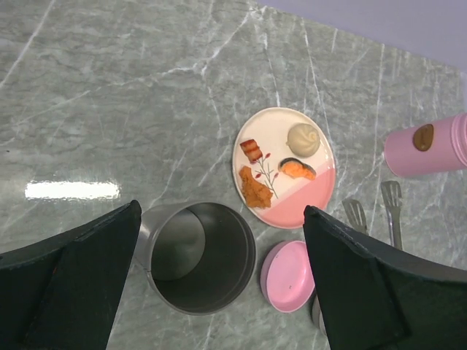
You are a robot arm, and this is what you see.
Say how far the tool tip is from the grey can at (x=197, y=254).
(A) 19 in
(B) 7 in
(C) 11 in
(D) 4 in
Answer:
(C)
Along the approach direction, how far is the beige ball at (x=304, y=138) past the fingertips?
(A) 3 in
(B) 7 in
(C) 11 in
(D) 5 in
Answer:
(C)
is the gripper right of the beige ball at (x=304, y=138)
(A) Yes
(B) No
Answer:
(B)
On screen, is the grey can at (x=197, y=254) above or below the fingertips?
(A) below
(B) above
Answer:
(A)
